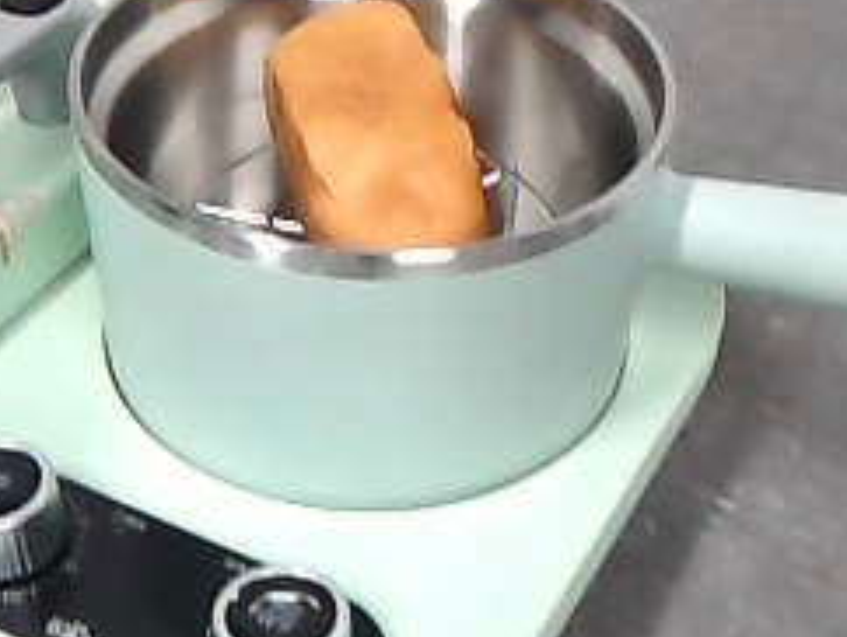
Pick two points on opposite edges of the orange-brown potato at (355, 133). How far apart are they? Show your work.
True size ≈ 4.9 cm
Opposite edges: (279, 150), (460, 110)
Apparent size = √((460 - 279)² + (150 - 110)²) = 185 px
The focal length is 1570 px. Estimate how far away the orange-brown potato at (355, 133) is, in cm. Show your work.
Distance = focal length · true size / apparent size = 1570 · 4.9 / 185 = 41.6 cm
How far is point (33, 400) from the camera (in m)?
0.44
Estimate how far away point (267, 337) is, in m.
0.38
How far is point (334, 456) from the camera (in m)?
0.40
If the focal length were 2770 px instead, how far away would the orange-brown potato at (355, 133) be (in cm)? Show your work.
Distance = focal length · true size / apparent size = 2770 · 4.9 / 185 = 73.4 cm
